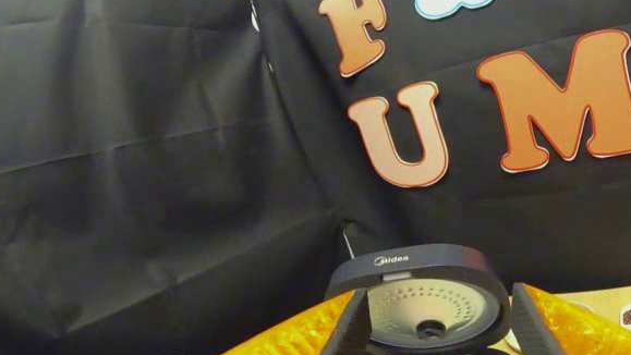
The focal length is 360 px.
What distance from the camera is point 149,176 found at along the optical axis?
84.0 centimetres

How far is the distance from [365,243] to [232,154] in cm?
58.8

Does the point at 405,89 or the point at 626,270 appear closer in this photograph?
the point at 626,270

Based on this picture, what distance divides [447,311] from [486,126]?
0.538m

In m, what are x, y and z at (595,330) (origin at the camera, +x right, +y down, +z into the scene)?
(0.088, 0.066, 0.080)

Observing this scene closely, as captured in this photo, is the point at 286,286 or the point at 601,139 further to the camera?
the point at 286,286

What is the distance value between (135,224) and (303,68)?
811mm

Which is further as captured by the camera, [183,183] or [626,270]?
[183,183]

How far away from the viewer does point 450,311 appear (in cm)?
40.4

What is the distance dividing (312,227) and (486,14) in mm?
889

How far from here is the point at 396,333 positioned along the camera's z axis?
1.503 feet

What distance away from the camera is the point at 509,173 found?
73.4 cm

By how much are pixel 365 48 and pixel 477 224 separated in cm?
66.2

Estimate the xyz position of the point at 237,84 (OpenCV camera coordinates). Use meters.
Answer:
(-0.283, -0.344, 1.138)

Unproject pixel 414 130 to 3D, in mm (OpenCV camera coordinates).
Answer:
(268, -146, 909)

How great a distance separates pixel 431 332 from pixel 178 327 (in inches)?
24.59

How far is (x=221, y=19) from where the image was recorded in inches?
46.20

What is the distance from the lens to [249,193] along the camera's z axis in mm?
1038

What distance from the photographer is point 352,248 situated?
126.6cm

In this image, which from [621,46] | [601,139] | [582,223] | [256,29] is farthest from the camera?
[256,29]

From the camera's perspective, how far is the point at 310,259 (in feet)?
3.599

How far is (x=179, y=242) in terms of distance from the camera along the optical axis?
2.758 feet

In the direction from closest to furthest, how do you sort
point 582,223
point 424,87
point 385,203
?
point 582,223
point 424,87
point 385,203
